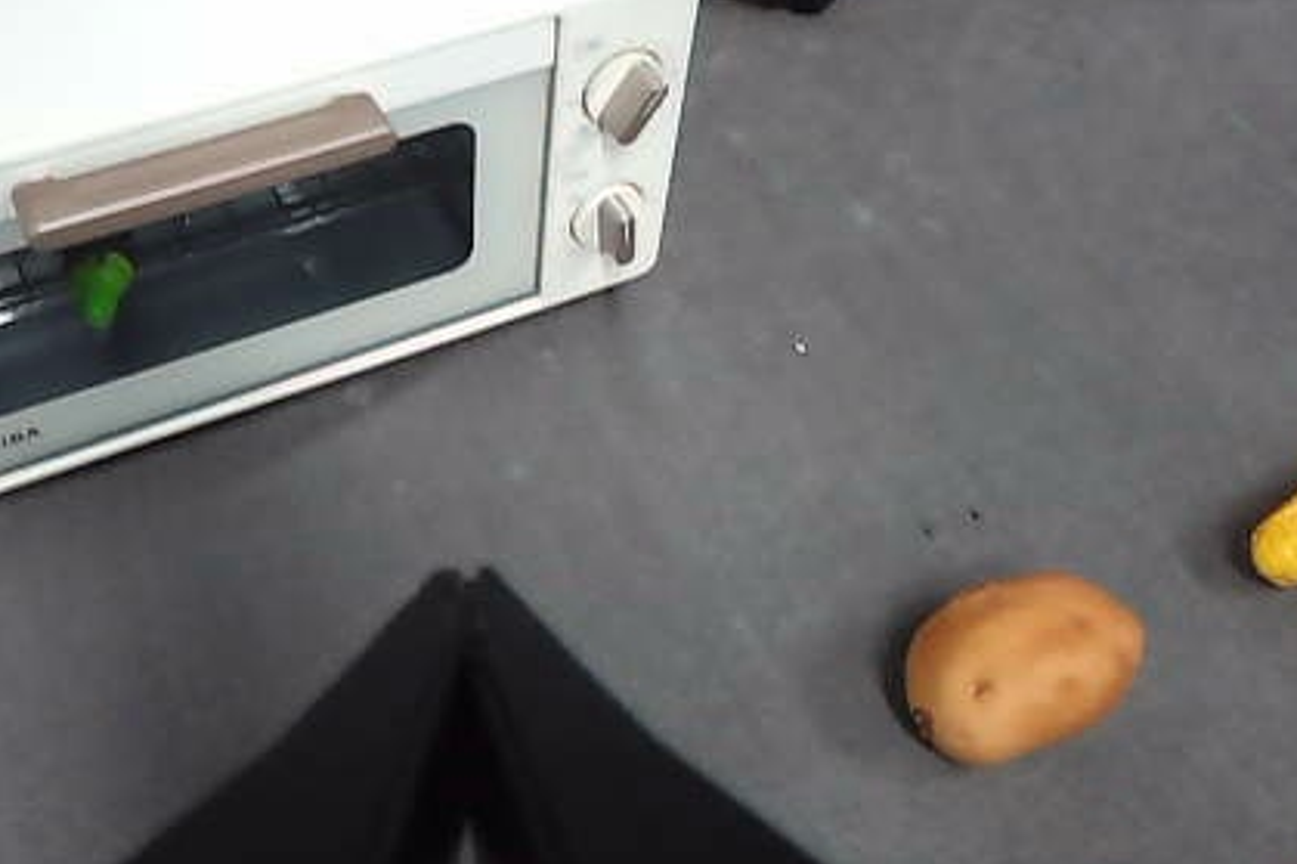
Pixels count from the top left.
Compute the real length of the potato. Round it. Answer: About 9 centimetres.
